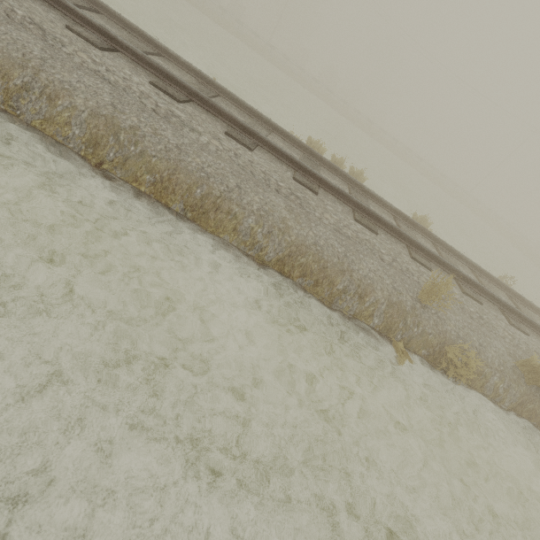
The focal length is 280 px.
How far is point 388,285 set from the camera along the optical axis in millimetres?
4657

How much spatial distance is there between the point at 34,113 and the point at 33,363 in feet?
10.3

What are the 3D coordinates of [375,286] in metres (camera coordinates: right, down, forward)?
(1.69, 0.26, 4.52)

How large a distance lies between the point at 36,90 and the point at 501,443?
8822 mm

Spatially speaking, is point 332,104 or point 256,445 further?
point 332,104

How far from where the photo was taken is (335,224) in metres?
5.01

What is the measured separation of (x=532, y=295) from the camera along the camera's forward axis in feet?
56.8

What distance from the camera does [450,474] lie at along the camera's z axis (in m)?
4.05

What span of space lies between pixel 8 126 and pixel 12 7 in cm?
212

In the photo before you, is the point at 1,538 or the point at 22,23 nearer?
the point at 1,538

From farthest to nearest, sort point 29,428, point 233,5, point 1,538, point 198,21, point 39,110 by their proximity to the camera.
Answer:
point 233,5
point 198,21
point 39,110
point 29,428
point 1,538

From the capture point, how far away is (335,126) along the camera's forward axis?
78.5 feet

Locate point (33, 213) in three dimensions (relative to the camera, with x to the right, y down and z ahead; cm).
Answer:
(-286, -68, 345)

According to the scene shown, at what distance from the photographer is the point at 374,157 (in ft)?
77.7

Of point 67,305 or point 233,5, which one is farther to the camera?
point 233,5

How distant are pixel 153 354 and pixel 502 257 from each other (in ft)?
87.5

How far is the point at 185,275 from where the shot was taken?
3.88 m

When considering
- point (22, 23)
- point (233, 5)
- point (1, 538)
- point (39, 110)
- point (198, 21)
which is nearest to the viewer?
point (1, 538)

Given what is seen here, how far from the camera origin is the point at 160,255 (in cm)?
383

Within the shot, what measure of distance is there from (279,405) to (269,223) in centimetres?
244

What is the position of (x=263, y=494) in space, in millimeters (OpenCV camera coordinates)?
(-61, 2105, 2666)

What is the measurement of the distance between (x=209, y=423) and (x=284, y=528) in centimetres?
112

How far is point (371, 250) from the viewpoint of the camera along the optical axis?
202 inches
